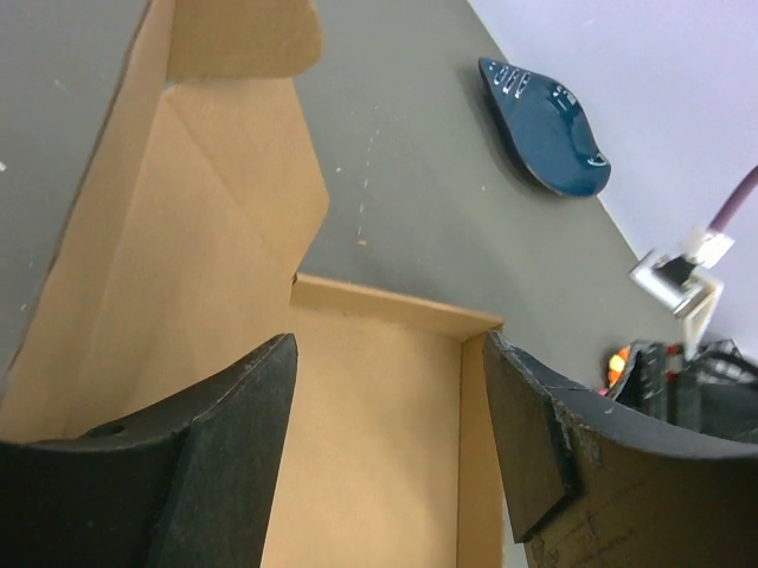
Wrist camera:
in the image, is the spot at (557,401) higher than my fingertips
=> no
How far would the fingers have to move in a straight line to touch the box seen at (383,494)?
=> 0.266 meters
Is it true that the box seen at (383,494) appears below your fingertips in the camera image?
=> yes
